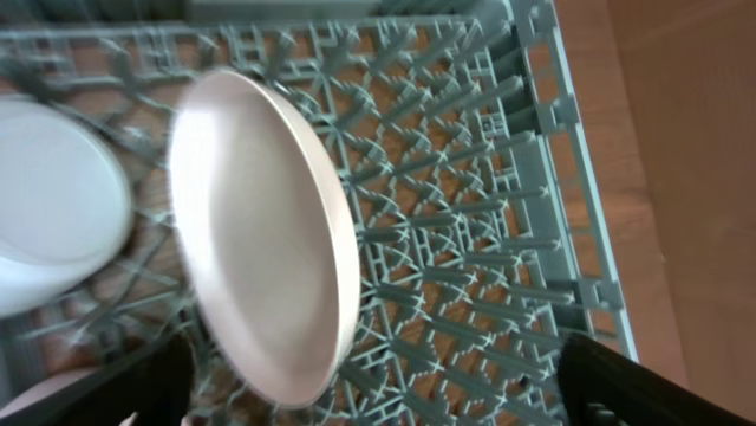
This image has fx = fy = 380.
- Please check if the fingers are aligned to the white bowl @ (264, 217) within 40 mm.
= no
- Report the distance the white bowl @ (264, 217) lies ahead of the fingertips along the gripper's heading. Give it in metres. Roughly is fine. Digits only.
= 0.13
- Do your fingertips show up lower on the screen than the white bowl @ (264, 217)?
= yes
